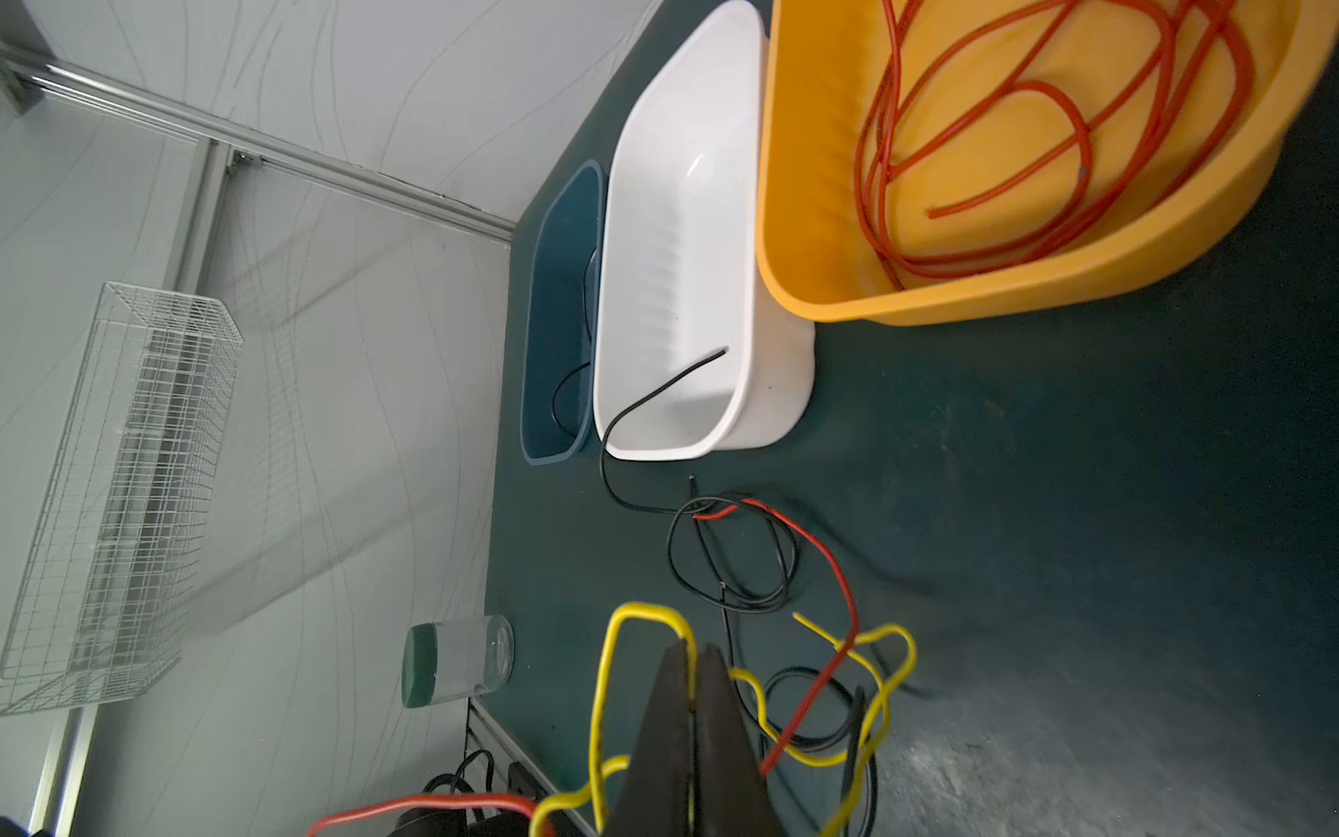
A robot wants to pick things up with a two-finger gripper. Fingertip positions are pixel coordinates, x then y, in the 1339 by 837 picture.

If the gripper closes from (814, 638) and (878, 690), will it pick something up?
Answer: Yes

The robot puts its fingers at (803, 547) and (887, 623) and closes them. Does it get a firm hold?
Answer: No

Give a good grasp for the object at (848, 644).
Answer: [[815, 657], [861, 702]]

